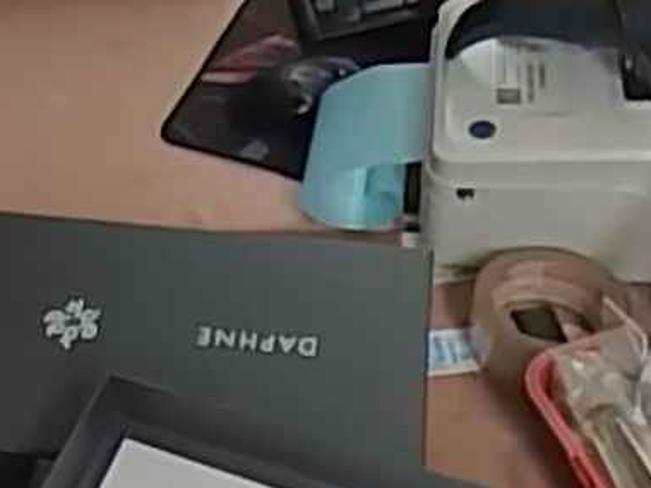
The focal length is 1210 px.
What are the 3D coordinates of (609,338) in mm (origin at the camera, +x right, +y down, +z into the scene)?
(172, 57, 757)

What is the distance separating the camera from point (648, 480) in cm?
69.3

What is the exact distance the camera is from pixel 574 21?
2.605 feet

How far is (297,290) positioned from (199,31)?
0.392m

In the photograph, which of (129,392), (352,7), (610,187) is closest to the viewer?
(129,392)

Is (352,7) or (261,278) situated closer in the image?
(261,278)

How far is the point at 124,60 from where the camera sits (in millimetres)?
1036

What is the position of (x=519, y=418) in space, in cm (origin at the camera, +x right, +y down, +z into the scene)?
(12.7, 11.5, 81.4)

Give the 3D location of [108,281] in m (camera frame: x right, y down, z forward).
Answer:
(-0.134, 0.023, 0.744)

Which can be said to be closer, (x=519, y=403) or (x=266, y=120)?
(x=519, y=403)

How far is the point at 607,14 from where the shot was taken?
788mm

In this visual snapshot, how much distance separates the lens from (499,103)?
82.0 centimetres

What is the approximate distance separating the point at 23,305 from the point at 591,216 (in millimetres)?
373

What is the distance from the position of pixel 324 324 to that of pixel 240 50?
14.80 inches

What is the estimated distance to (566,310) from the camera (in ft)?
2.823

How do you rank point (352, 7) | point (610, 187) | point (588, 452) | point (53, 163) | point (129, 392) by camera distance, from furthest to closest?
1. point (352, 7)
2. point (53, 163)
3. point (610, 187)
4. point (588, 452)
5. point (129, 392)

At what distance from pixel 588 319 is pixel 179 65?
40.8 centimetres

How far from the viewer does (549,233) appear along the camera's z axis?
2.736ft

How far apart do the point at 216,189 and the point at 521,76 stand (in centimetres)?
24.8

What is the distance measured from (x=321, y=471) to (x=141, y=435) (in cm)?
10.1

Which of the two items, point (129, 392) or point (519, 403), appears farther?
point (519, 403)

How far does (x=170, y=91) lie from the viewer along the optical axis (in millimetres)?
1012

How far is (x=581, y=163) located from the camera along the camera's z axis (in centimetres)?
79.0
